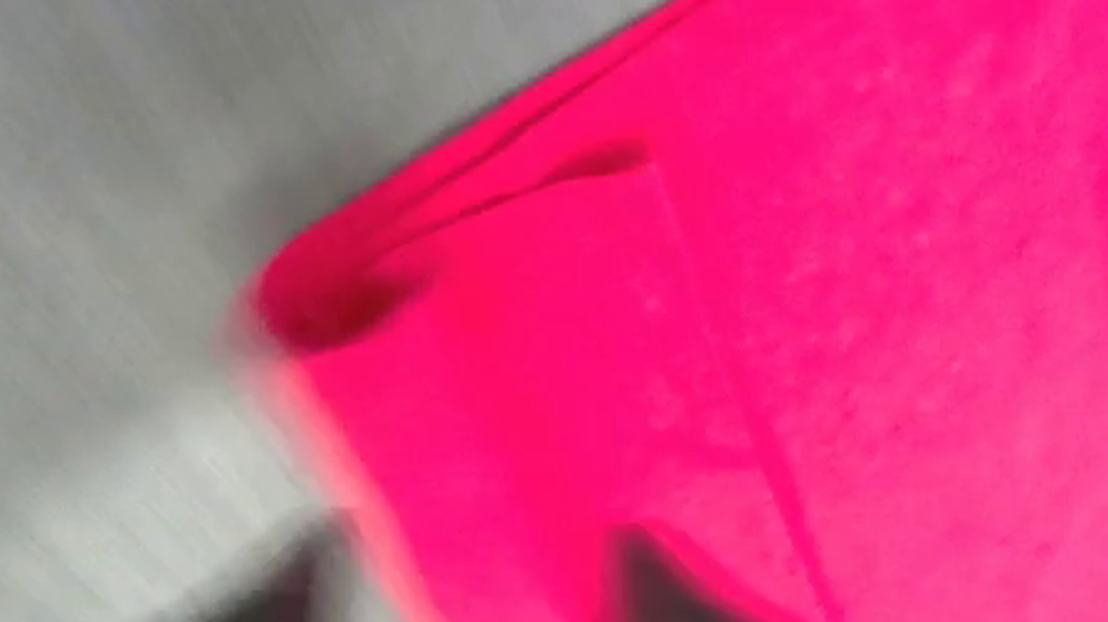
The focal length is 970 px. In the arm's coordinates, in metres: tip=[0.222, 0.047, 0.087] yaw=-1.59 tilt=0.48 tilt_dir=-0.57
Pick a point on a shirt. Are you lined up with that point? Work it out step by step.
Shirt: at (894, 314)
Going straight down, the gripper lands at: (390, 348)
Error right in the image ~ 0.128 m
Error up in the image ~ -0.004 m
Image right, in the arm's axes = (cos(yaw), sin(yaw)) = (cos(-1.59), sin(-1.59)) = (-0.019, -1.000)
Image up, in the arm's axes = (-sin(yaw), cos(yaw)) = (1.000, -0.019)
Move = error right * image right + error up * image up = 0.128 * (-0.019, -1.000) + (-0.004) * (1.000, -0.019) = (-0.006, -0.128) m
Goal = tip + move = (0.222, 0.047) + (-0.006, -0.128) = (0.216, -0.081) m
Distance to move = sqrt((-0.006)**2 + (-0.128)**2) = 0.128 m
Lined up (within 0.02 m)? 0.128 >= 0.02, so no
